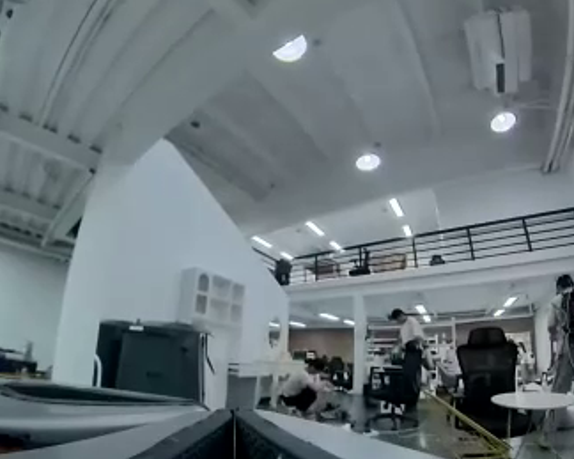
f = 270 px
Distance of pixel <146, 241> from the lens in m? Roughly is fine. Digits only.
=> 2.6
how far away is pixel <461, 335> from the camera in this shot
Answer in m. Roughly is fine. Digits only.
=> 5.1
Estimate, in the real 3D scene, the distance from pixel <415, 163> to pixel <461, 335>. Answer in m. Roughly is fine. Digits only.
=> 3.7
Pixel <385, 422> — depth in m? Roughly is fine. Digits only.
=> 2.7
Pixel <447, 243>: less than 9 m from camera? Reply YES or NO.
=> YES
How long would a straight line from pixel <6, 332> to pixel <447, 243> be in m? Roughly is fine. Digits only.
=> 8.2
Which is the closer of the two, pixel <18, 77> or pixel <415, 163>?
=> pixel <18, 77>
